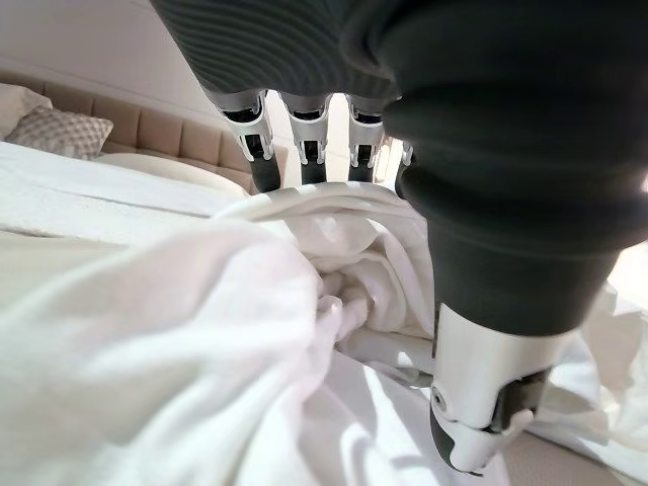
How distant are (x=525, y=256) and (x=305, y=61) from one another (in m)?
0.059

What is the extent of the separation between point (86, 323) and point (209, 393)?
0.034 m

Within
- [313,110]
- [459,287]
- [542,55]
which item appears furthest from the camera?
[313,110]

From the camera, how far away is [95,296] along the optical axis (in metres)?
0.066

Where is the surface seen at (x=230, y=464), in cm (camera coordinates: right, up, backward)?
(-2.3, -4.6, -7.2)

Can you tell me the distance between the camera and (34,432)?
0.151 feet

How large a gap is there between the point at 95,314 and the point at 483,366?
0.079m

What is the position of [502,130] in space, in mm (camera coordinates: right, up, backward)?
(24, 18, -43)

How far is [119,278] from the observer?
0.226ft

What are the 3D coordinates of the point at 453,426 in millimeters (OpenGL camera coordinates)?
(28, -38, -73)

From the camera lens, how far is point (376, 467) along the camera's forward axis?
91 mm

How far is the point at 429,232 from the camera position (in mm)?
62

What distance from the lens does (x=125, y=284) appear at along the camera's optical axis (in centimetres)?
6.9

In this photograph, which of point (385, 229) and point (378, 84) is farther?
point (385, 229)

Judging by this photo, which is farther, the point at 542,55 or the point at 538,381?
the point at 538,381

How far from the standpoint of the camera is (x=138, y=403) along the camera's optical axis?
0.189 feet

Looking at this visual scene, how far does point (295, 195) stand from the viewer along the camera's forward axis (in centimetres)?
14.3

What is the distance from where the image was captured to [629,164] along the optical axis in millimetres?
43

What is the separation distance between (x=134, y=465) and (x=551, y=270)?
7.6cm

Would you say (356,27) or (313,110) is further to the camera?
(313,110)

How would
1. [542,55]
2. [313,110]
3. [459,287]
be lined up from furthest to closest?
1. [313,110]
2. [459,287]
3. [542,55]

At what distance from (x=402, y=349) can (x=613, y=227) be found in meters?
0.120
